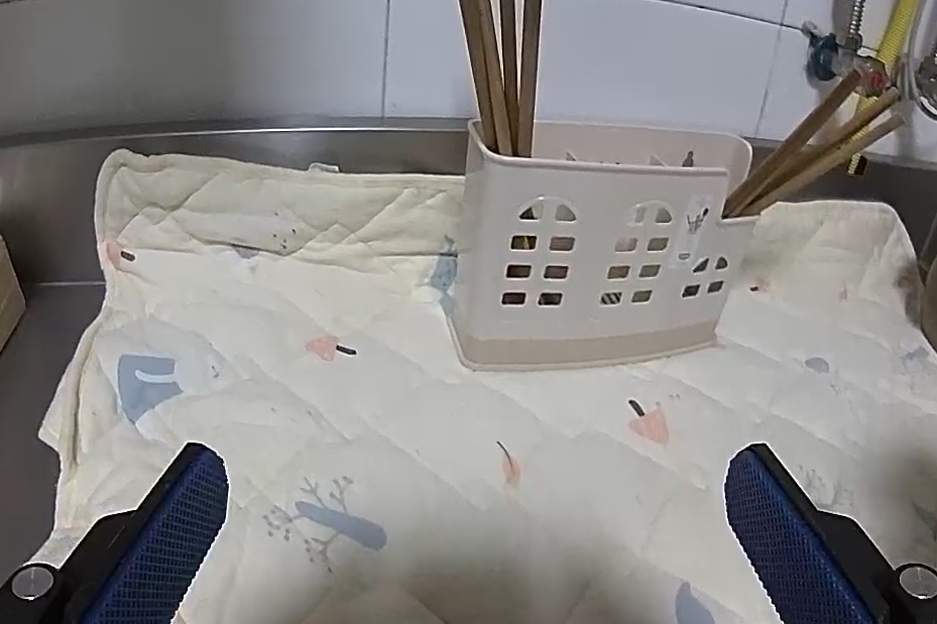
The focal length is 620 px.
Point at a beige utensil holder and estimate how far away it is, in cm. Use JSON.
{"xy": [601, 248], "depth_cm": 35.4}
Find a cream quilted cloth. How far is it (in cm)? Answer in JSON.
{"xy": [478, 612], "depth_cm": 24.5}
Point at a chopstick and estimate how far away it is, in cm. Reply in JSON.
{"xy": [747, 194], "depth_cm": 35.6}
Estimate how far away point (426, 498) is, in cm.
29.8
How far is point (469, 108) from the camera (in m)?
0.455
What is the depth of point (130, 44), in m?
0.373
